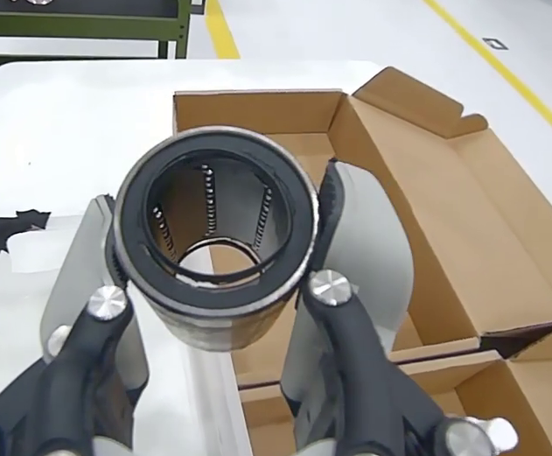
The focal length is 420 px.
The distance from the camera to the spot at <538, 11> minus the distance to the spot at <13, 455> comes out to 288.9 centimeters.
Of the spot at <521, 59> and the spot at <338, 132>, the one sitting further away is the spot at <521, 59>.
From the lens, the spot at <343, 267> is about 10.3 centimeters away.
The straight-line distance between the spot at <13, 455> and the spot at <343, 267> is 7.5 centimeters.
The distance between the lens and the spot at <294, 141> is 54.3 centimeters.
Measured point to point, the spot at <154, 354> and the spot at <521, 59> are 270.5 centimeters apart.
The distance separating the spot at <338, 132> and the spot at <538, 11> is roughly 332.1 centimeters.
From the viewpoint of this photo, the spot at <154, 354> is 35.5 centimeters away.
